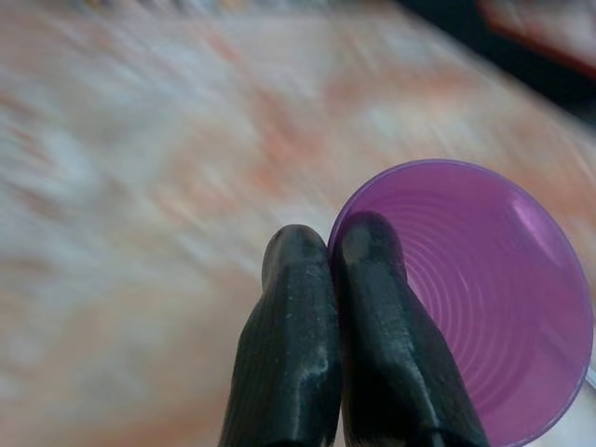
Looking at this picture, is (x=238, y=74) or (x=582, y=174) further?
(x=238, y=74)

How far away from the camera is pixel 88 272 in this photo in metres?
0.227

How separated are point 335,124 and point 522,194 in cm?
25.3

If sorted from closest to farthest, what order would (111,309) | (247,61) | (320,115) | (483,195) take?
(483,195), (111,309), (320,115), (247,61)

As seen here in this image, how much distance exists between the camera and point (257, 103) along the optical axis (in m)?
0.370

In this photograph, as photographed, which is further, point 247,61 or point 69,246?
point 247,61

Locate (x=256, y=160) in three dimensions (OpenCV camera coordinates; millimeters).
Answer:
(-36, -50, 306)

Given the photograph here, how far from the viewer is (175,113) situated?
352mm

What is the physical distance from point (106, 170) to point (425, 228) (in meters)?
0.257

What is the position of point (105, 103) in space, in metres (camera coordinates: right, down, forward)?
(-0.188, -0.113, 0.359)

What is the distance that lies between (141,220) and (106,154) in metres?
0.088

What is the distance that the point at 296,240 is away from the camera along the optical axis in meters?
0.082

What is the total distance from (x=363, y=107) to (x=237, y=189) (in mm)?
169

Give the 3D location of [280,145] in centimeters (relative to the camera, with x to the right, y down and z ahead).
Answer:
(-1.7, -6.5, 32.2)

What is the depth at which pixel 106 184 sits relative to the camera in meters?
0.281

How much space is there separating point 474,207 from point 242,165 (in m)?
0.212

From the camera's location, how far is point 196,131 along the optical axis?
33.3 cm

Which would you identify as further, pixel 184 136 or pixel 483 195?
pixel 184 136

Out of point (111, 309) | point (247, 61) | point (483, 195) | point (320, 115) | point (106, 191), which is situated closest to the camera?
point (483, 195)

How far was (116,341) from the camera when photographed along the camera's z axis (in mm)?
199

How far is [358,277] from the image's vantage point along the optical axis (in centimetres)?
7.0

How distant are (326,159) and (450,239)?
194 millimetres

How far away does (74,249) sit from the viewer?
23.9 centimetres
